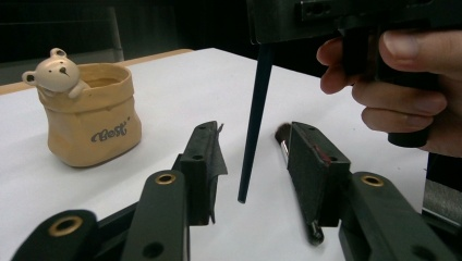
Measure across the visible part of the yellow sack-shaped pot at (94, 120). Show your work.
Real size: about 10.1 cm
Opposite edges: (80, 65), (100, 162)
Size in the image = sqrt((100 - 80)^2 + (162 - 65)^2) = 99 px
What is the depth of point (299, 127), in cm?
9.9
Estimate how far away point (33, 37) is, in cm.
134.4
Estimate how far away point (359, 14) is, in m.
0.11
